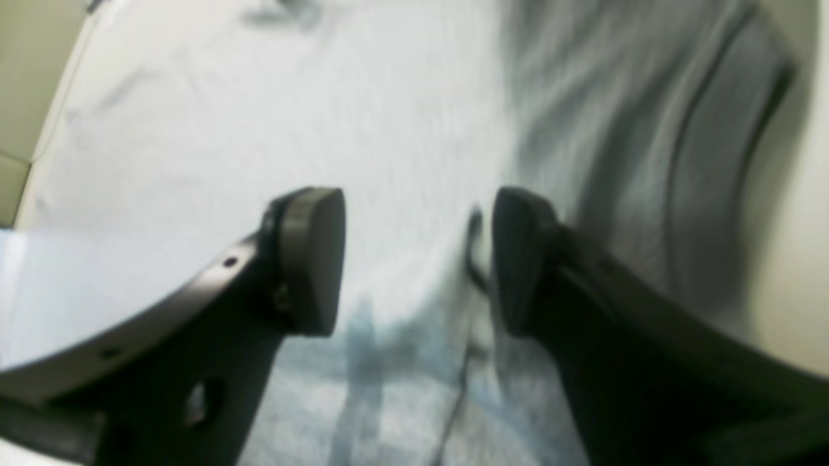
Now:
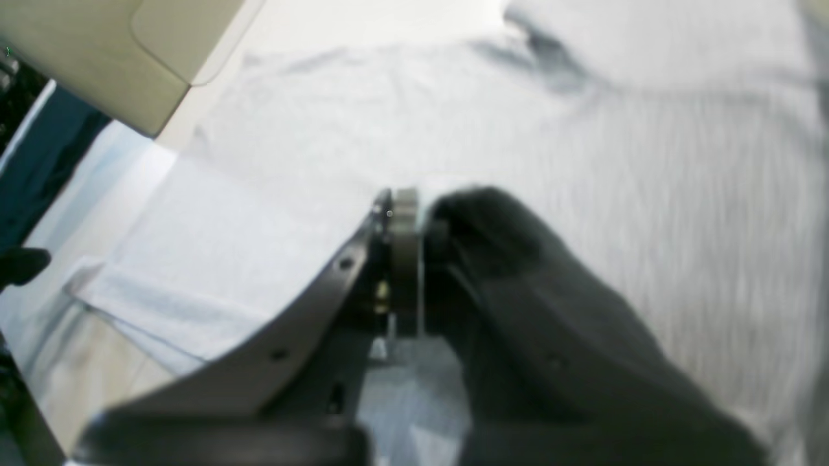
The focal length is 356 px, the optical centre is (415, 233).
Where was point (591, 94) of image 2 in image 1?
[327, 22]
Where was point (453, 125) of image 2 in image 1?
[237, 95]
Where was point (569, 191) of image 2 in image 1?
[324, 108]
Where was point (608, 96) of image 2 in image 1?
[338, 18]
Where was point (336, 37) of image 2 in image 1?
[138, 61]
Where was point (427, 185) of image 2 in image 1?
[225, 155]
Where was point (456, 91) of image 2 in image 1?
[234, 65]
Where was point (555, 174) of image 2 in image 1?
[313, 99]
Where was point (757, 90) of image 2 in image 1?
out of view
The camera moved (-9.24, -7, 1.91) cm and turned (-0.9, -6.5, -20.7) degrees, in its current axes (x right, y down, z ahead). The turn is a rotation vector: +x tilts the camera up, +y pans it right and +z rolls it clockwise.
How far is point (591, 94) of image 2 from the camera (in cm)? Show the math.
Same point in image 1: (327, 22)
Lens distortion: small
With the camera's turn undone = (327, 22) rotated by (0.9, 6.5, 20.7) degrees = (448, 6)
Parallax in x = 448 - 591 = -143 px
Pixels from centre = 448 - 415 = 33 px
Depth = (focal length × move right - pixels from centre × move ahead) / parallax = (356 × (-9.24) - 33 × 1.91) / (-143) = (-3289.44 - 63.03) / (-143) = -3352.47 / (-143) = 23.4 cm
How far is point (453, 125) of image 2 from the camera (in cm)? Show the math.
Same point in image 1: (237, 95)
Lens distortion: small
With the camera's turn undone = (237, 95) rotated by (0.9, 6.5, 20.7) degrees = (341, 49)
Parallax in x = 341 - 453 = -112 px
Pixels from centre = 341 - 415 = -74 px
Depth = (focal length × move right - pixels from centre × move ahead) / parallax = (356 × (-9.24) - (-74) × 1.91) / (-112) = (-3289.44 - (-141.34)) / (-112) = -3148.1 / (-112) = 28.1 cm
